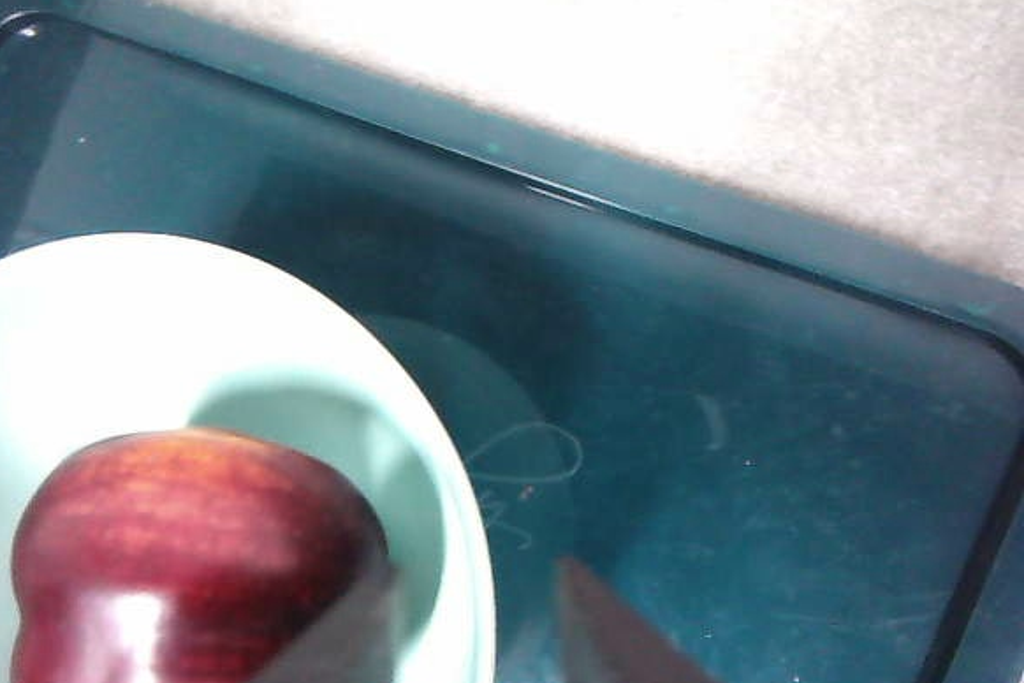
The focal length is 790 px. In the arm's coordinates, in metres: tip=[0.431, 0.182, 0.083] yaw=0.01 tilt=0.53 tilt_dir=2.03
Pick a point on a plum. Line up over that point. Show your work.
Plum: at (182, 585)
Spot straight below the gripper: (481, 588)
Error right in the picture ≈ -0.041 m
Error up in the picture ≈ 0.000 m
Picture right, in the arm's axes = (cos(yaw), sin(yaw)) = (cos(0.01), sin(0.01)) = (1.000, 0.010)
Picture up, in the arm's axes = (-sin(yaw), cos(yaw)) = (-0.010, 1.000)
Move = error right × picture right + error up × picture up = -0.041 × (1.000, 0.010) + 0.000 × (-0.010, 1.000) = (-0.041, 0.000) m
New position = tip + move = (0.431, 0.182) + (-0.041, 0.000) = (0.390, 0.182) m
Length of the move = √((-0.041)² + 0.000²) = 0.041 m
Lined up before the move (within 0.02 m)? 0.041 ≥ 0.02, so no
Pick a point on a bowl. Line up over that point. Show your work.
Bowl: at (2, 363)
Spot straight below the gripper: (481, 588)
Error right in the picture ≈ -0.084 m
Error up in the picture ≈ 0.035 m
Picture right, in the arm's axes = (cos(yaw), sin(yaw)) = (cos(0.01), sin(0.01)) = (1.000, 0.010)
Picture up, in the arm's axes = (-sin(yaw), cos(yaw)) = (-0.010, 1.000)
Move = error right × picture right + error up × picture up = -0.084 × (1.000, 0.010) + 0.035 × (-0.010, 1.000) = (-0.084, 0.034) m
New position = tip + move = (0.431, 0.182) + (-0.084, 0.034) = (0.347, 0.216) m
Length of the move = √((-0.084)² + 0.034²) = 0.091 m
Lined up before the move (within 0.02 m)? 0.091 ≥ 0.02, so no
